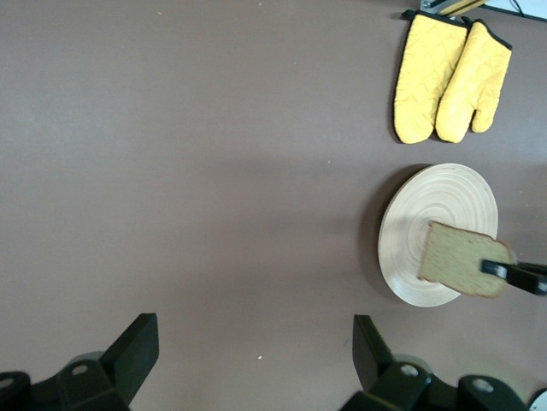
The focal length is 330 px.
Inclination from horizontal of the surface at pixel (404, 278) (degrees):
19°
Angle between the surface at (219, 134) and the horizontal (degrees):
0°
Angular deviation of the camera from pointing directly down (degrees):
20°
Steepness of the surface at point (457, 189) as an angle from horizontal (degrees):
17°
